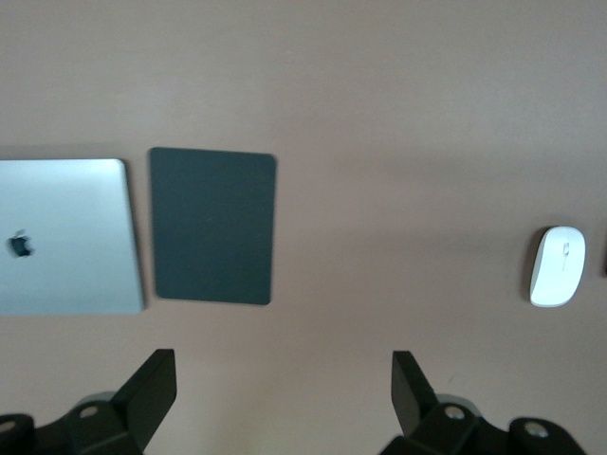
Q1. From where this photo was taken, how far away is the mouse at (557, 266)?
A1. I'd say 47.6 cm.

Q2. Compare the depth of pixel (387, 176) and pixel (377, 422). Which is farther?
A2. Looks like pixel (377, 422).

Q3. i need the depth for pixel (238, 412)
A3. Maybe 55.9 cm.

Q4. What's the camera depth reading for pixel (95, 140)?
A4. Pixel (95, 140) sits about 45.4 cm away.

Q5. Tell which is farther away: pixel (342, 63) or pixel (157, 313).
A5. That would be pixel (157, 313).

